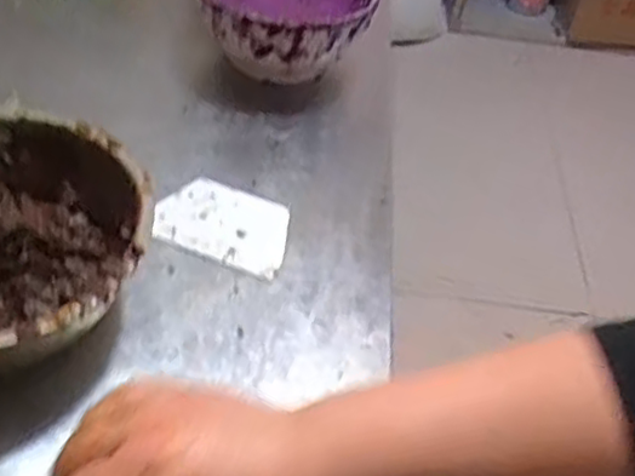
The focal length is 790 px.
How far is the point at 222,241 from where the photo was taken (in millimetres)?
604

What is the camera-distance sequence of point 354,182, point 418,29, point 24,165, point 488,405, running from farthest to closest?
point 418,29, point 354,182, point 24,165, point 488,405

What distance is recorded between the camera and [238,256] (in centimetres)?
59.3

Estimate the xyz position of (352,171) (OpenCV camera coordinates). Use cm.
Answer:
(2.9, -5.7, 68.6)

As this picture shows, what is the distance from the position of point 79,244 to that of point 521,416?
0.32m

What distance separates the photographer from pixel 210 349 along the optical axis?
1.756ft

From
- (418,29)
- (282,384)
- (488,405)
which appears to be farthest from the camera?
(418,29)

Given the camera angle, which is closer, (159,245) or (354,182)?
(159,245)

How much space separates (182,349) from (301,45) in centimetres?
31.8

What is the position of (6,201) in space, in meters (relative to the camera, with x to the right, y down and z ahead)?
(-0.215, -0.025, 0.538)

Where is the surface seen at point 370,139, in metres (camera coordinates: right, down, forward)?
(0.047, -0.088, 0.721)

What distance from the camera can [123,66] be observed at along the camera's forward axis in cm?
91.9

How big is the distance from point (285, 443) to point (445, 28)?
2.61 m

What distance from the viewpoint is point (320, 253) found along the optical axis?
61.0 centimetres

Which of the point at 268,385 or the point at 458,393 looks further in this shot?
the point at 268,385

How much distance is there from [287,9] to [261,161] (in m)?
0.22

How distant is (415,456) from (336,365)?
17.7 cm

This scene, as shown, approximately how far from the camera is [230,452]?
0.35 metres

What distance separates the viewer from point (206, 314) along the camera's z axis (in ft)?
1.82

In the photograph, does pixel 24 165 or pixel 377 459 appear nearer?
pixel 377 459

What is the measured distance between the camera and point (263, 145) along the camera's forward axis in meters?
0.70

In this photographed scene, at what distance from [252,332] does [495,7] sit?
2421mm

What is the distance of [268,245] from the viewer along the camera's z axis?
1.977 ft
